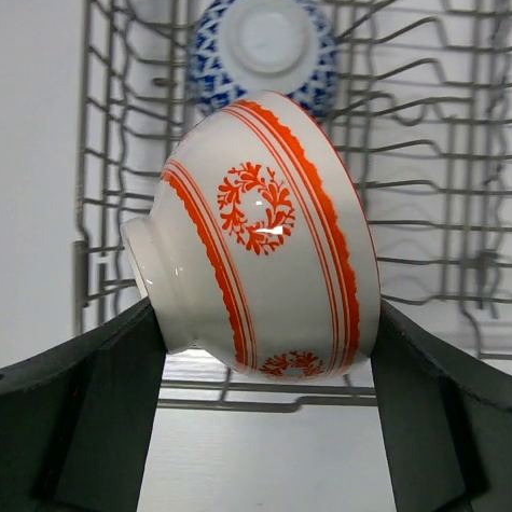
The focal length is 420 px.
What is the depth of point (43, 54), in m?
0.325
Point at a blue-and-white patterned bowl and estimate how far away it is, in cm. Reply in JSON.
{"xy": [261, 49], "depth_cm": 26.8}
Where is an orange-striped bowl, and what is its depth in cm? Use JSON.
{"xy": [259, 237], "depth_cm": 11.6}
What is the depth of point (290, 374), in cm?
13.5
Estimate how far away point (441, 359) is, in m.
0.091
